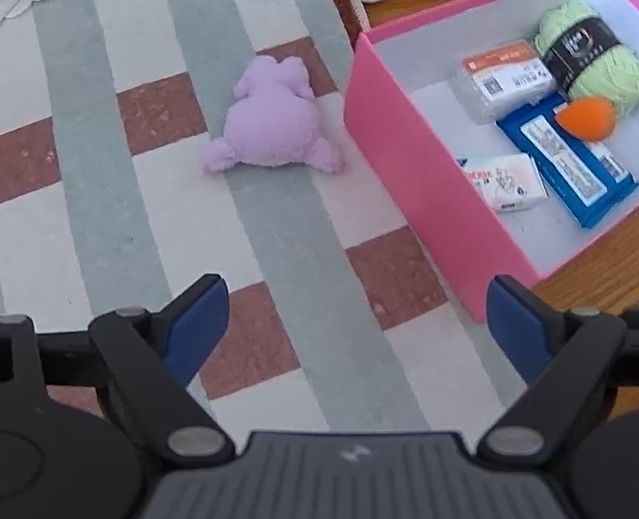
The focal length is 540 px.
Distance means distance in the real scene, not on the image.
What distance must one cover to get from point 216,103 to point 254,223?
0.380ft

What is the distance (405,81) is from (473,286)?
18.6 centimetres

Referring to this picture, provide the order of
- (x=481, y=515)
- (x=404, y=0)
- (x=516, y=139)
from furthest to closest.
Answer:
(x=404, y=0), (x=516, y=139), (x=481, y=515)

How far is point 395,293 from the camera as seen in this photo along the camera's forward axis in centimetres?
40.1

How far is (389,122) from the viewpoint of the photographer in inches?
14.37

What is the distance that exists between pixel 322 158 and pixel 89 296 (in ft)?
0.69

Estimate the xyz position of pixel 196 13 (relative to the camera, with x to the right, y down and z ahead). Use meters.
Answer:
(-0.120, -0.228, 0.467)

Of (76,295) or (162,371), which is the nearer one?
(162,371)

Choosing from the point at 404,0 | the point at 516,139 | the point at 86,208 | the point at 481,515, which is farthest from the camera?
the point at 404,0

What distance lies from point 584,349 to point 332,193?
0.35 metres

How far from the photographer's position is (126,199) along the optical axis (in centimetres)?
41.1

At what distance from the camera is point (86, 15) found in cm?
44.5

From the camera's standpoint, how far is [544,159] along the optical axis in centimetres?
42.7

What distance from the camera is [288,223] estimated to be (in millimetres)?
415

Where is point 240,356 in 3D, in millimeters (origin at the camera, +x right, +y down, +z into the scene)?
(-56, 69, 379)

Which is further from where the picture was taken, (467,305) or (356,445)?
(467,305)

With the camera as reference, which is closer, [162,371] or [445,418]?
[162,371]

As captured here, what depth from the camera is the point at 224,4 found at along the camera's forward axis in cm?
47.0

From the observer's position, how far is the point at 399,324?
393mm

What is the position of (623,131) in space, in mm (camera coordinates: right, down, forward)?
(297, -115, 462)

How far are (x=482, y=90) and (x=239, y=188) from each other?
218 mm

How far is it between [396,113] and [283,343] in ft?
0.58

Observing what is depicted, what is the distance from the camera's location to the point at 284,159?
1.348 feet
